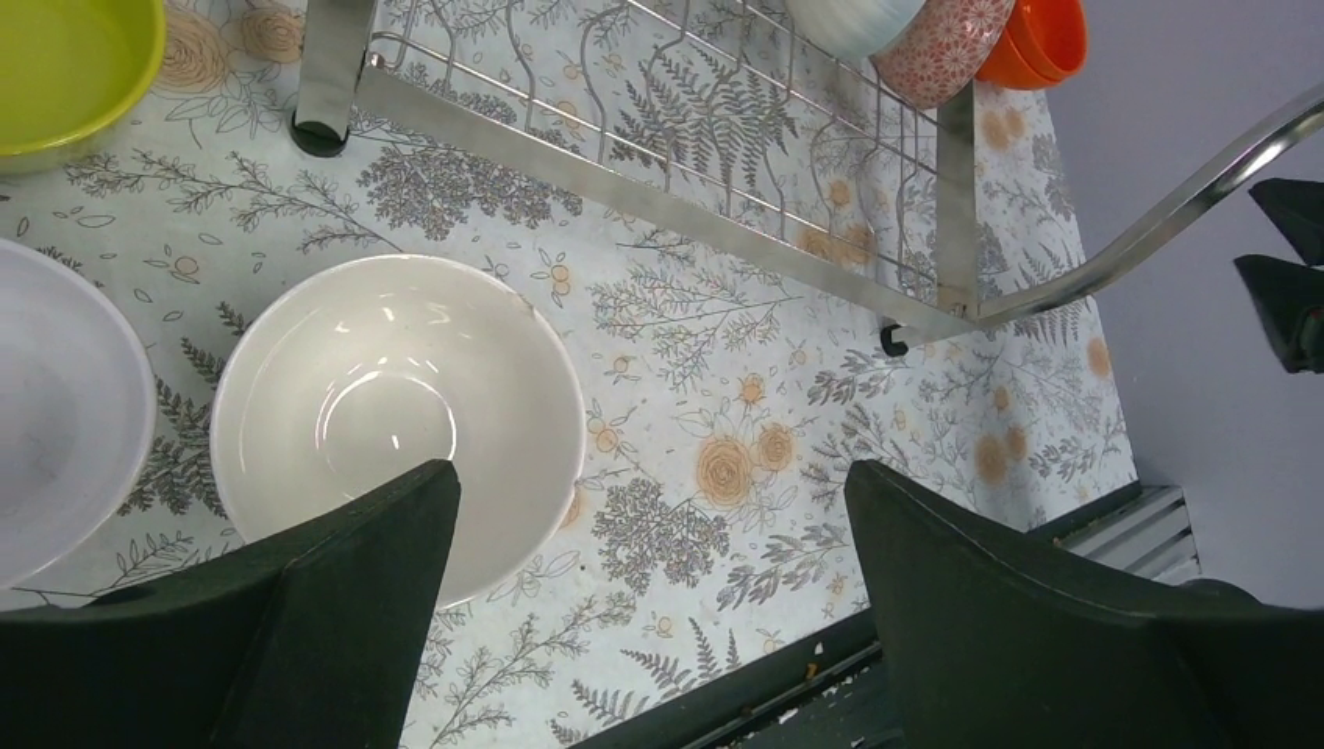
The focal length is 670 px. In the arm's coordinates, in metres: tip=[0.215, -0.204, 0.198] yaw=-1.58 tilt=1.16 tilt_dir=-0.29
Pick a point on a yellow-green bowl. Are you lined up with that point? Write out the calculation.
Yellow-green bowl: at (80, 46)
Where the gripper would land, going straight down: (439, 493)
Offset right in the image ≈ -0.148 m
Offset up in the image ≈ 0.163 m
Image right, in the arm's axes = (cos(yaw), sin(yaw)) = (cos(-1.58), sin(-1.58)) = (-0.009, -1.000)
Image up, in the arm's axes = (-sin(yaw), cos(yaw)) = (1.000, -0.009)
Move = offset right · image right + offset up · image up = -0.148 · (-0.009, -1.000) + 0.163 · (1.000, -0.009) = (0.164, 0.147) m
New position = tip + move = (0.215, -0.204) + (0.164, 0.147) = (0.379, -0.057) m
Distance to move = √(0.164² + 0.147²) = 0.220 m
Lined up (within 0.02 m)? 0.220 ≥ 0.02, so no
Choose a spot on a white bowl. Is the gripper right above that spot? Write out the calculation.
White bowl: at (397, 367)
Where the gripper would land, going straight down: (439, 493)
Offset right in the image ≈ -0.028 m
Offset up in the image ≈ 0.049 m
Image right, in the arm's axes = (cos(yaw), sin(yaw)) = (cos(-1.58), sin(-1.58)) = (-0.009, -1.000)
Image up, in the arm's axes = (-sin(yaw), cos(yaw)) = (1.000, -0.009)
Move = offset right · image right + offset up · image up = -0.028 · (-0.009, -1.000) + 0.049 · (1.000, -0.009) = (0.049, 0.028) m
New position = tip + move = (0.215, -0.204) + (0.049, 0.028) = (0.264, -0.176) m
Distance to move = √(0.049² + 0.028²) = 0.056 m
Lined up (within 0.02 m)? 0.056 ≥ 0.02, so no
